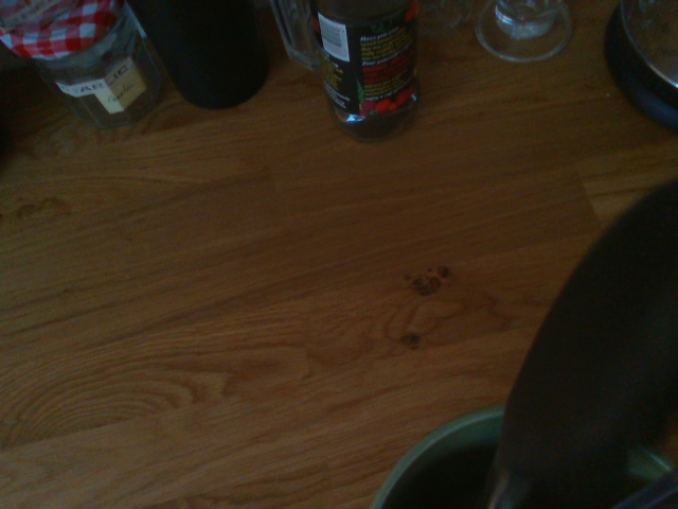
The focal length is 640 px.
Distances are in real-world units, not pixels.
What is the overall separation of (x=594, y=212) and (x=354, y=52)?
0.188 metres

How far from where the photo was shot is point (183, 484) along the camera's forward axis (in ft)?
1.224

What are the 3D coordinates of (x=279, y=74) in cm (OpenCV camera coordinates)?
(-4.6, -13.2, 48.8)

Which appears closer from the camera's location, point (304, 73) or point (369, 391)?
point (369, 391)

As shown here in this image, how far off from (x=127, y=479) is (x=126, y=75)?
0.864 feet

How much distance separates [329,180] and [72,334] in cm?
19.7

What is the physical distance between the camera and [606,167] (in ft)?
1.426

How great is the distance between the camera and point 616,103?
0.454 metres

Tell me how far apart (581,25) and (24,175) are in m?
0.423

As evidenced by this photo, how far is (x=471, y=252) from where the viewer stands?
16.42 inches

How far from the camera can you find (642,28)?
1.396 ft

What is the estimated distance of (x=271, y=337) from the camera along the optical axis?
0.404 metres

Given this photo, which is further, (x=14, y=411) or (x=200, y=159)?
(x=200, y=159)

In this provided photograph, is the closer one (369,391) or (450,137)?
(369,391)

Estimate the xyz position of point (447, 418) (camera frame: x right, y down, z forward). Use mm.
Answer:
(63, 99, 377)

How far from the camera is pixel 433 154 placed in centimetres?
45.0

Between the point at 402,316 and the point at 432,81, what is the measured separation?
0.600 feet

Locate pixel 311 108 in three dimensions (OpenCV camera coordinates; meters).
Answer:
(-0.021, -0.103, 0.474)

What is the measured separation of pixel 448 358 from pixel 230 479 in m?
0.146

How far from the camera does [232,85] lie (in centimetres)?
46.3

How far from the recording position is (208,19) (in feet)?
1.338
